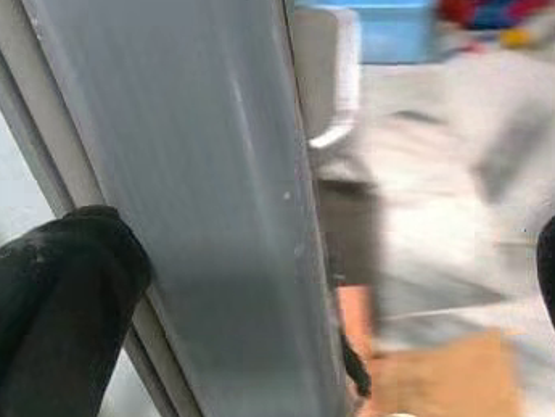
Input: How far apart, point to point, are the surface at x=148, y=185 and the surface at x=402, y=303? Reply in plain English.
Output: A straight line from the surface at x=148, y=185 to the surface at x=402, y=303 would be 41.1 in long.
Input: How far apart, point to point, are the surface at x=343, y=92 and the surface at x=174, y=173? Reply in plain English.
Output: A straight line from the surface at x=343, y=92 to the surface at x=174, y=173 would be 30.9 in long.
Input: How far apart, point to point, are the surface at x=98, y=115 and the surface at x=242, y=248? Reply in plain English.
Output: A straight line from the surface at x=98, y=115 to the surface at x=242, y=248 would be 1.1 in long.
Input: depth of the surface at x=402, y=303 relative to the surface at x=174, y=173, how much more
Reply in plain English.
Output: The distance from the camera to the surface at x=402, y=303 exceeds that to the surface at x=174, y=173 by 39.6 in.
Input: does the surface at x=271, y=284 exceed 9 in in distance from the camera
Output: no
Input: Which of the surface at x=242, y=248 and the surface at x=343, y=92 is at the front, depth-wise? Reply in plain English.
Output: Of the surface at x=242, y=248 and the surface at x=343, y=92, the one in front from the camera's view is the surface at x=242, y=248.
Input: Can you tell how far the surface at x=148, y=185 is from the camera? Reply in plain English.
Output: The distance between the camera and the surface at x=148, y=185 comes out to 3.6 in.
